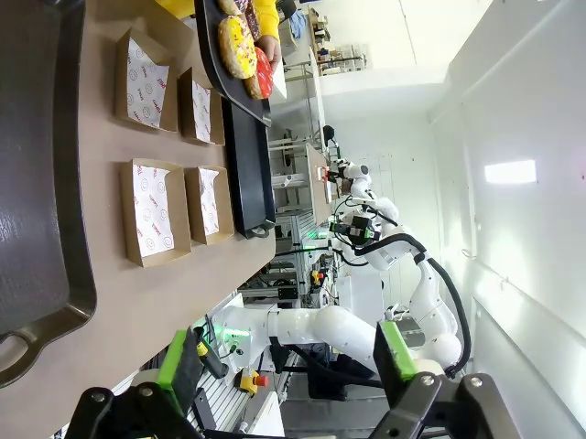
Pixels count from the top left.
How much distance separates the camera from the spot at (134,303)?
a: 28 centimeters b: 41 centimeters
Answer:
b
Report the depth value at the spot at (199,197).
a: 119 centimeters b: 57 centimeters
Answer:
b
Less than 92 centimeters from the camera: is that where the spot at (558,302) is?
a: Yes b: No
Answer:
b
